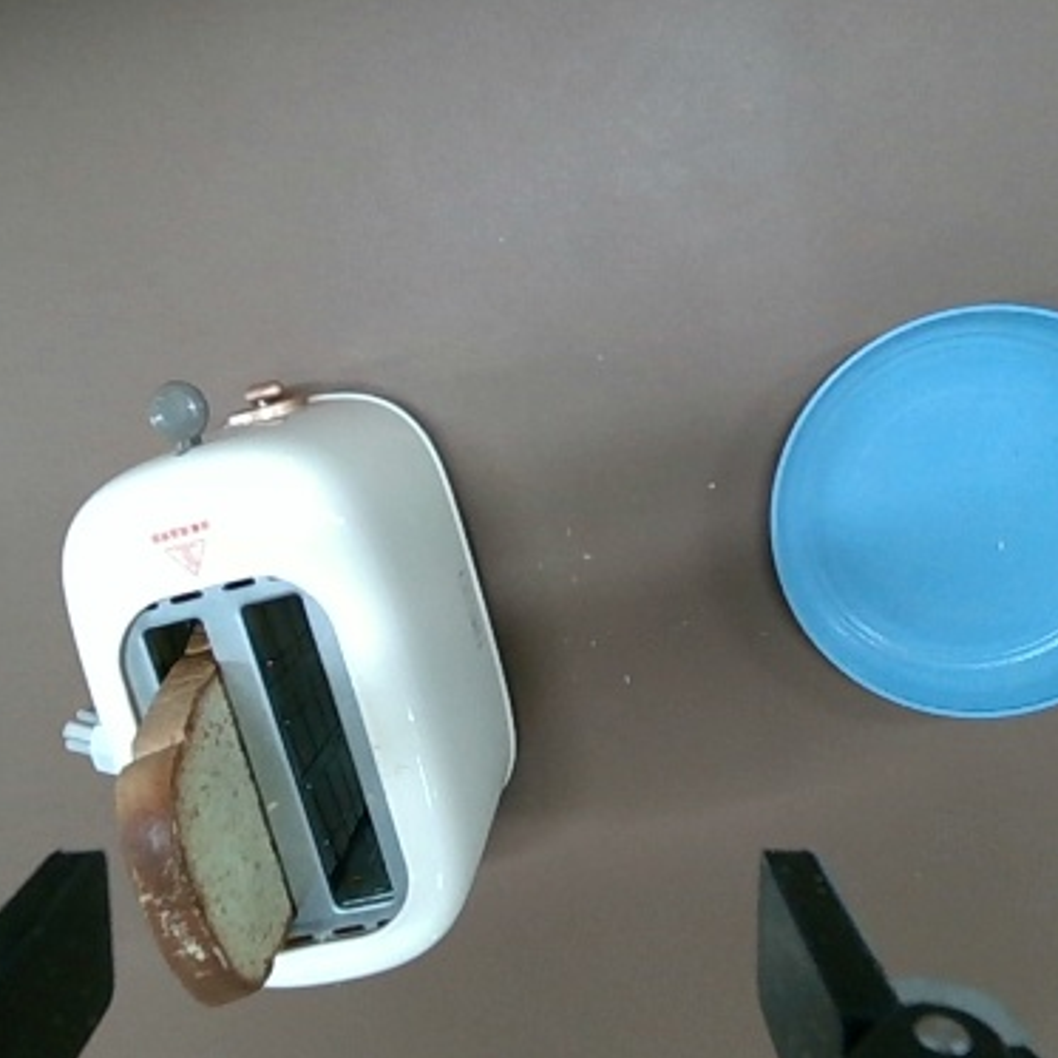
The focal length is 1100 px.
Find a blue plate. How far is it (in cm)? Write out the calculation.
Location: (988, 503)
Edges: (989, 307), (989, 716)
Size in pixels = 716 - 307 = 409 px
Real size ~ 19.9 cm
Distance = focal length * real size / size in pixels = 1100 * 19.9 / 409 = 53.5 cm
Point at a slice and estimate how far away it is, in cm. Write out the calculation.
Location: (199, 849)
Edges: (152, 705), (247, 991)
Size in pixels = sqrt((247 - 152)**2 + (991 - 705)**2) = 301 px
Real size ~ 10.4 cm
Distance = focal length * real size / size in pixels = 1100 * 10.4 / 301 = 38.0 cm
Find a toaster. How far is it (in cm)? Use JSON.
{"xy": [302, 531], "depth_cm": 41.1}
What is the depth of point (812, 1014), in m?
0.12
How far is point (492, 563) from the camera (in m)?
0.57
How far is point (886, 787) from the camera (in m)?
0.57
